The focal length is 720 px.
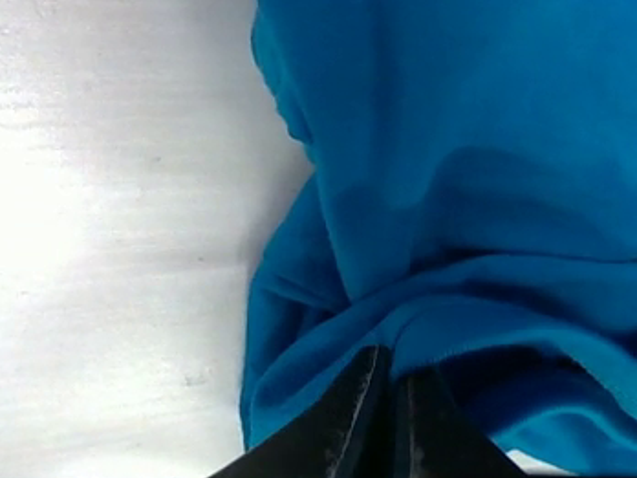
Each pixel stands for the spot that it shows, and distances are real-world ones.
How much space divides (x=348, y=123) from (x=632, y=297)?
0.076 m

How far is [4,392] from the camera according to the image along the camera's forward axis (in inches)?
6.74

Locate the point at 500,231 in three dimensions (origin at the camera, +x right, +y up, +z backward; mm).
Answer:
(38, 2, -147)

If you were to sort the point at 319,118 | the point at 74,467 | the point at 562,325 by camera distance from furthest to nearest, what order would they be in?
the point at 74,467
the point at 562,325
the point at 319,118

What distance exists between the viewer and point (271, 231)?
163 millimetres

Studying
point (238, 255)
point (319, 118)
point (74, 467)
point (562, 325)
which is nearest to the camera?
point (319, 118)

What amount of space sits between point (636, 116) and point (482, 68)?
31 mm

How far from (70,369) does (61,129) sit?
0.190ft

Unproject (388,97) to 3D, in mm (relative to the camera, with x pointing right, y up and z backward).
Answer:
(12, 23, -120)

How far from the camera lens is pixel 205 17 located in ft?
0.455

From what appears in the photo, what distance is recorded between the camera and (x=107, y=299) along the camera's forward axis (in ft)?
0.538

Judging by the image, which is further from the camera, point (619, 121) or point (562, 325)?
point (562, 325)

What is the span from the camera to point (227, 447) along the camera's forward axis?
7.60 inches

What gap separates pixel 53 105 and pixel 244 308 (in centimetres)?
6.0

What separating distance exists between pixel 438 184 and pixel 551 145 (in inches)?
0.88

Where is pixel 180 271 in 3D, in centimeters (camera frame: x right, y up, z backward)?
(-3.0, -0.8, -16.4)

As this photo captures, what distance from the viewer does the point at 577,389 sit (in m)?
0.153

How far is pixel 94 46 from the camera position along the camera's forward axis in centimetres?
13.8

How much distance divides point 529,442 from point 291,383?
0.065 m

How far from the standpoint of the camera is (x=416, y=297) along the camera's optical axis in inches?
5.91

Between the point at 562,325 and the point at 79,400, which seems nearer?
the point at 562,325

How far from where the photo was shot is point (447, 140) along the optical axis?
0.124 meters

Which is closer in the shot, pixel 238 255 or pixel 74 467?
pixel 238 255
